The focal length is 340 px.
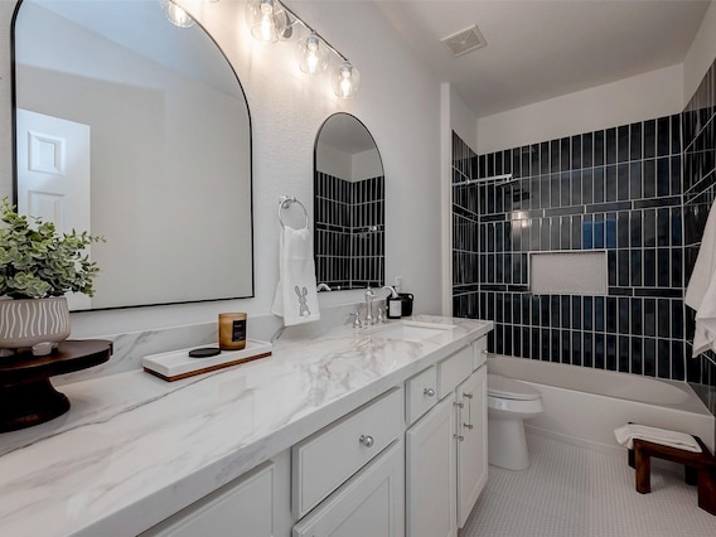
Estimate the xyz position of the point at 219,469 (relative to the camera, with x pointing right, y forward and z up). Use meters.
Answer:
(-0.20, 0.48, -0.28)

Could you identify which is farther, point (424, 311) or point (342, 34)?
point (424, 311)

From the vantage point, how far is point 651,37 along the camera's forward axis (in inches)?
86.3

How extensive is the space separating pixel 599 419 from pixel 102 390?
106 inches

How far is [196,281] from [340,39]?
1.36 m

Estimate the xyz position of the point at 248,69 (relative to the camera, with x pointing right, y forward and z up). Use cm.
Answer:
(-39, 120, 70)

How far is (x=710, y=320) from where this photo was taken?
141 cm

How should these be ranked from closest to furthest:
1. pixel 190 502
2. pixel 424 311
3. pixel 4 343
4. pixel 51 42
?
pixel 190 502 < pixel 4 343 < pixel 51 42 < pixel 424 311

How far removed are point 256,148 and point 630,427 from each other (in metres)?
2.45

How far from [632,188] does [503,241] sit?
0.98 metres

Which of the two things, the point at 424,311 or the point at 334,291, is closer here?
the point at 334,291

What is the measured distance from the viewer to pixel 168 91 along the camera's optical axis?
1001 millimetres

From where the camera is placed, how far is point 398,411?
3.18 ft

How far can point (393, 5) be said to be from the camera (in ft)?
6.25

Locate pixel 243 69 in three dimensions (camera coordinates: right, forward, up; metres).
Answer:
(-0.40, 1.18, 0.69)

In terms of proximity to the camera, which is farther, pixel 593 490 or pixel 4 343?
pixel 593 490

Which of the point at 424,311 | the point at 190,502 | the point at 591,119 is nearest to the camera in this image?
the point at 190,502

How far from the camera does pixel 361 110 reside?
1787 mm

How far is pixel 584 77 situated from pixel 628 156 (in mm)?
695

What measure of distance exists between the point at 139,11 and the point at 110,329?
34.3 inches

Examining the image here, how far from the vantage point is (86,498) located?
1.26 feet

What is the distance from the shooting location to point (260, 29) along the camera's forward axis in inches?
46.4

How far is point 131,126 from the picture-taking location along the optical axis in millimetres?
905
